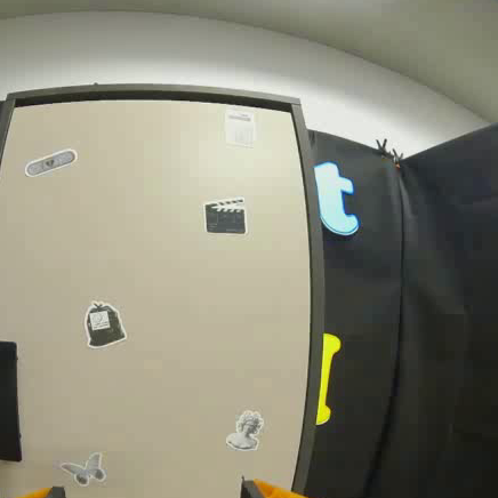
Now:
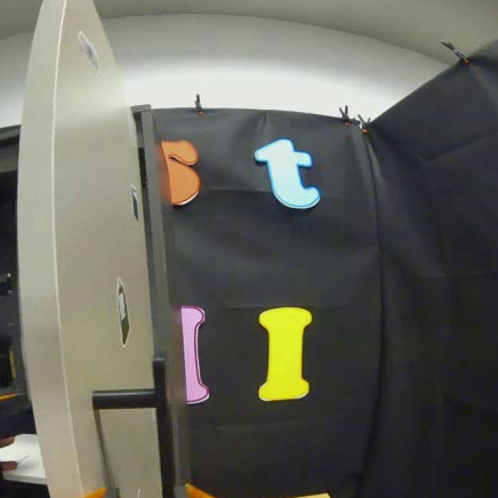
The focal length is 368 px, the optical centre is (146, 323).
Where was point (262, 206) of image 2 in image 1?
hidden
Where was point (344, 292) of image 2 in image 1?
[365, 321]
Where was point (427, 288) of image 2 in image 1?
[447, 323]
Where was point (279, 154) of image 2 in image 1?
[325, 178]
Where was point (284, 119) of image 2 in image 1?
[331, 143]
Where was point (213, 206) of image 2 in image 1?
hidden
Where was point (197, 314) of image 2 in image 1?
hidden
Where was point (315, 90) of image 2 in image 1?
[349, 117]
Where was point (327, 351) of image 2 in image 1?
[348, 378]
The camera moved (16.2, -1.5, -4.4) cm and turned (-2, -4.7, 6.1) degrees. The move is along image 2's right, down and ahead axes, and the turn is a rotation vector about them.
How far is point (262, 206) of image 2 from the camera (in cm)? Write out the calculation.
Match in image 1: hidden, so can't triangulate
Estimated depth ≈ 92.6 cm
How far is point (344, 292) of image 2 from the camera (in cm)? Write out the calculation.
Match in image 1: (365, 321)
Lens distortion: too large to triangulate
Estimated depth ≈ 92.0 cm
